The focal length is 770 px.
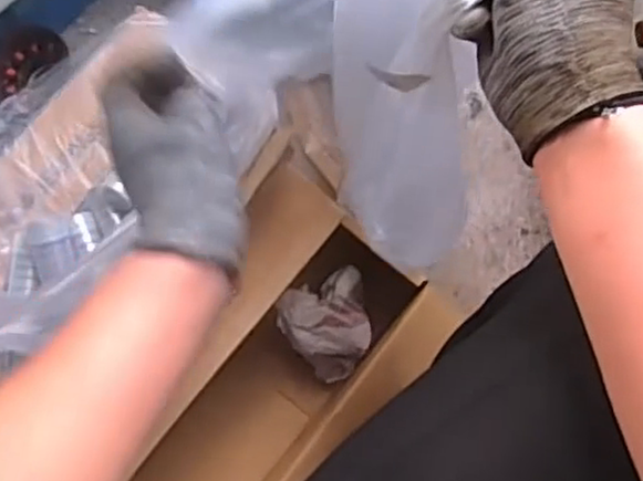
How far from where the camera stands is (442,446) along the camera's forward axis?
0.412m

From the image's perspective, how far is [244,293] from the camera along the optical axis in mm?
711

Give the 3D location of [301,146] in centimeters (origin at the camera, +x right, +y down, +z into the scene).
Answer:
(-2.2, -10.6, 86.8)

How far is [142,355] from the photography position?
1.429 feet

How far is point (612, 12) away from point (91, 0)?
724 millimetres

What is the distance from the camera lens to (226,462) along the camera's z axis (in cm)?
84.7

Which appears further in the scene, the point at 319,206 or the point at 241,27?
the point at 319,206

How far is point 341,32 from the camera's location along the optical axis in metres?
0.510

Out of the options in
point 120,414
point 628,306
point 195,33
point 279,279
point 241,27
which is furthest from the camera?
point 279,279

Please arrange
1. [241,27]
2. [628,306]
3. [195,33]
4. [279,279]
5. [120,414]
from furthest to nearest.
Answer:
[279,279] > [241,27] > [195,33] > [120,414] > [628,306]

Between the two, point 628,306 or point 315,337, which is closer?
point 628,306

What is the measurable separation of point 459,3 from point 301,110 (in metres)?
0.493

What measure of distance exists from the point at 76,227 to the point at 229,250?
331mm

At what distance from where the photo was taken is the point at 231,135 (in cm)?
69.8

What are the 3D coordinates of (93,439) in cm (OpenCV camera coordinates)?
(-12.0, 10.5, 41.7)

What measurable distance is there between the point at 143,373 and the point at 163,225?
8.4 centimetres

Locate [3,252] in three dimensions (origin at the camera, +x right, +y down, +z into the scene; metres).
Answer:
(-0.306, 0.011, 0.757)

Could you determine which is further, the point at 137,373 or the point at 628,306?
the point at 137,373

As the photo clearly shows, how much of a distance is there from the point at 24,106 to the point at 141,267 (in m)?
0.426

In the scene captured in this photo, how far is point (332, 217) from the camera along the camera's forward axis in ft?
2.366

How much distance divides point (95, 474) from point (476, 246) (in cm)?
54.1

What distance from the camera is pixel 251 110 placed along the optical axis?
699mm

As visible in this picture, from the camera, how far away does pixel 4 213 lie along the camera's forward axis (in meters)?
0.754
